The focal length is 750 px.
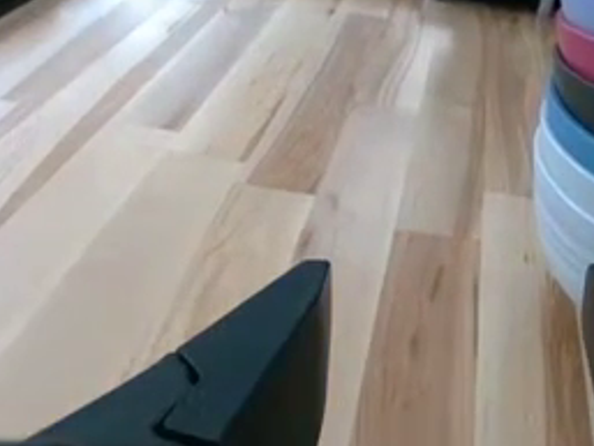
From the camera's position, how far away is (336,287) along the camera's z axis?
33.6 centimetres

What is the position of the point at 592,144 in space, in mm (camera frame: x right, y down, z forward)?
(96, -25, 232)

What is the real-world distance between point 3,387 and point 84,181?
0.14m

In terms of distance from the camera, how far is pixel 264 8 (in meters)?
0.63

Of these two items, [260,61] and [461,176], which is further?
[260,61]

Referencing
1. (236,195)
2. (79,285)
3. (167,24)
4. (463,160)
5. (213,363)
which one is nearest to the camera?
(213,363)

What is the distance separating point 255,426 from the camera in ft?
0.23

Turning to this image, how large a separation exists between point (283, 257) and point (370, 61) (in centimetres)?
24.5

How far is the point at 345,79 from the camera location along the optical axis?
0.52m

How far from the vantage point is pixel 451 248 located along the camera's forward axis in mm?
363

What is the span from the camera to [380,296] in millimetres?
332

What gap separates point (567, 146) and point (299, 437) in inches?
7.37

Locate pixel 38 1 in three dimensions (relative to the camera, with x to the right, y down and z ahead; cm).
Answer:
(-20.1, -17.6, 60.9)

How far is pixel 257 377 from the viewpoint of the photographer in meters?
0.07

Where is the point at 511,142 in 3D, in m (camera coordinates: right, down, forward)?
(0.135, -0.051, 0.454)

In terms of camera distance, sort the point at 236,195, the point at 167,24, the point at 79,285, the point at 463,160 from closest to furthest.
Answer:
the point at 79,285 < the point at 236,195 < the point at 463,160 < the point at 167,24

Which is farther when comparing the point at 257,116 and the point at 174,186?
the point at 257,116

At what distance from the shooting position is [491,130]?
46.4cm

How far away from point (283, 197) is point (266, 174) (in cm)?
2.5

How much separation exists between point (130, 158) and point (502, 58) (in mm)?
303

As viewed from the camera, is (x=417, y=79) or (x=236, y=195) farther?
(x=417, y=79)

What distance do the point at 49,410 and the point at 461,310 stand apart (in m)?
0.17

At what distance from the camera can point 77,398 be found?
28.4 cm
